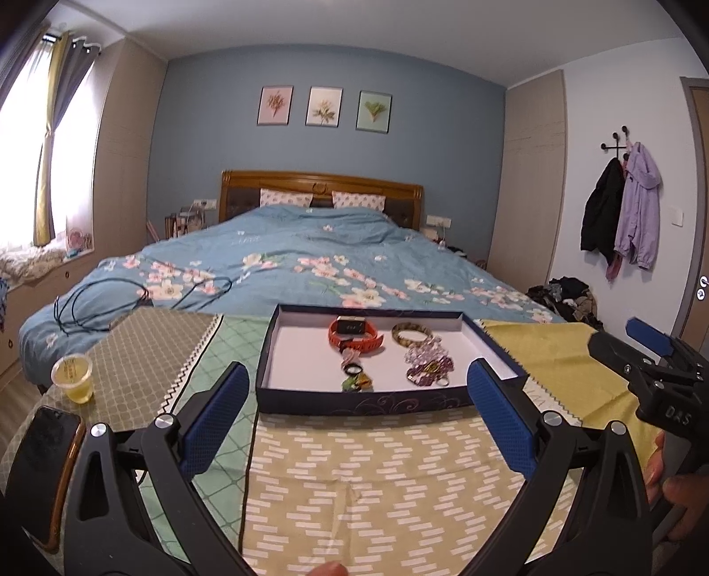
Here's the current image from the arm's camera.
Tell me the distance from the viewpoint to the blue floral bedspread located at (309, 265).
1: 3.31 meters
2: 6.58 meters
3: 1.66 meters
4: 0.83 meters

4

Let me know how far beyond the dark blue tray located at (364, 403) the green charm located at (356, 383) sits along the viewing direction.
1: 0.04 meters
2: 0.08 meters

1

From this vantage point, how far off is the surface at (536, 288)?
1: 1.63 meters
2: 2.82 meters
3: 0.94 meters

1

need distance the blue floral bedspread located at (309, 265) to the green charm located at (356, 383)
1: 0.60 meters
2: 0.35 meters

1

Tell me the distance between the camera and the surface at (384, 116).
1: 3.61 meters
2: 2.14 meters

2

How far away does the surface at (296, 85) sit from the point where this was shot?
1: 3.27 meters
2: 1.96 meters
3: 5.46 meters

2

